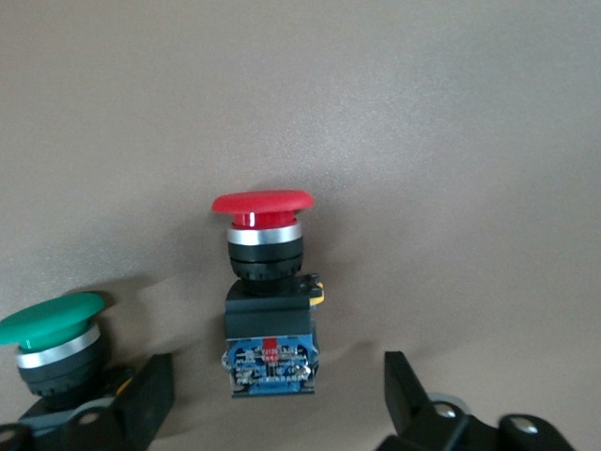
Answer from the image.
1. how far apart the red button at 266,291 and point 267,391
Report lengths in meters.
approximately 0.039 m
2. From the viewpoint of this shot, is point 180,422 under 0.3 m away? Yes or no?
yes
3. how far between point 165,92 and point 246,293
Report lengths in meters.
approximately 0.093 m
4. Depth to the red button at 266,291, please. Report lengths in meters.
approximately 0.147 m
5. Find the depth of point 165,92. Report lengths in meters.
approximately 0.156 m
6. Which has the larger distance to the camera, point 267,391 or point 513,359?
point 513,359
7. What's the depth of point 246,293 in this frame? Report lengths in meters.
approximately 0.149 m
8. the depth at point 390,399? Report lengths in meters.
approximately 0.140 m
